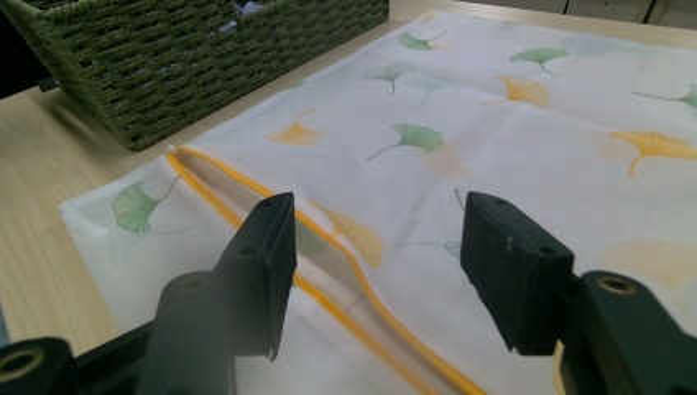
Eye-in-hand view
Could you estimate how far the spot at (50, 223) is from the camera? 274mm or so.
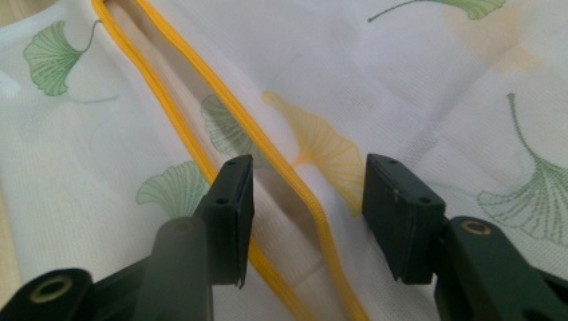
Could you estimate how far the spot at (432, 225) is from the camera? 67mm or so.
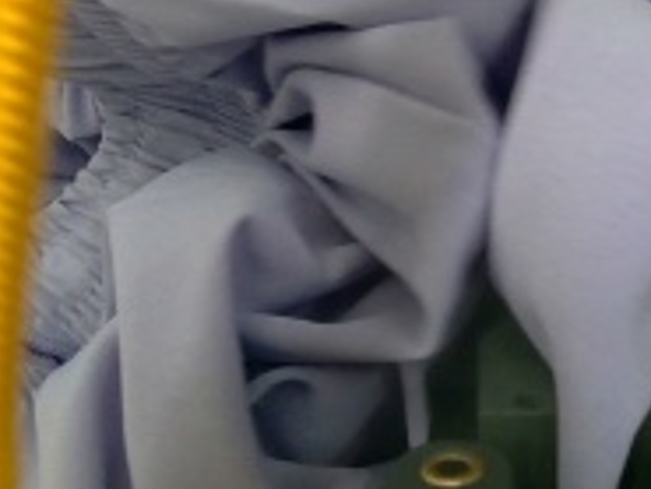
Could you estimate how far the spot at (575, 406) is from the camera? 78mm or so.
